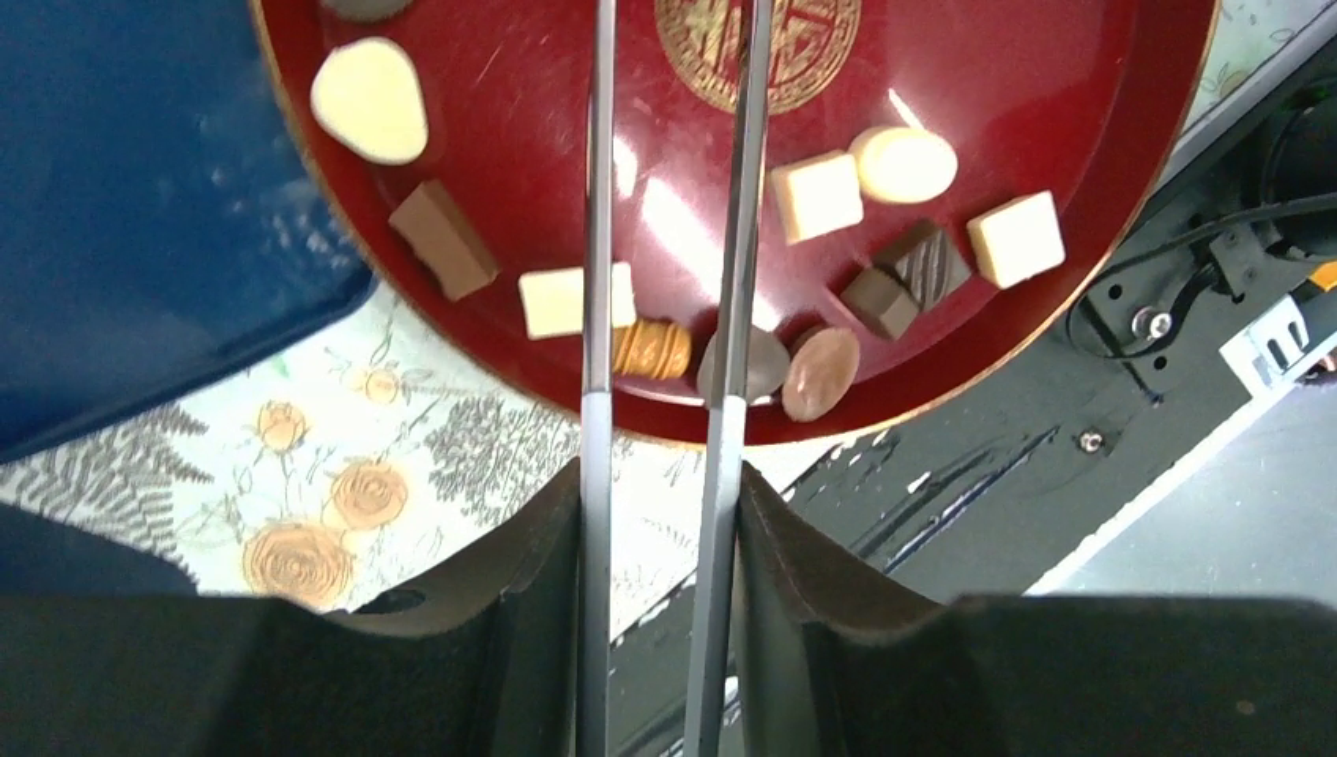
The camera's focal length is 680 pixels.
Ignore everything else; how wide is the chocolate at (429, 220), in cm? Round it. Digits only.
2
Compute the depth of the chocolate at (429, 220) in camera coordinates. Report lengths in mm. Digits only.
210
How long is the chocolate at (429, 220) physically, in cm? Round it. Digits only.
3
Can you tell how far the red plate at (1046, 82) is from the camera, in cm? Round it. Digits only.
25
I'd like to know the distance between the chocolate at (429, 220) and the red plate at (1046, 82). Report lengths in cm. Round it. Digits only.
22
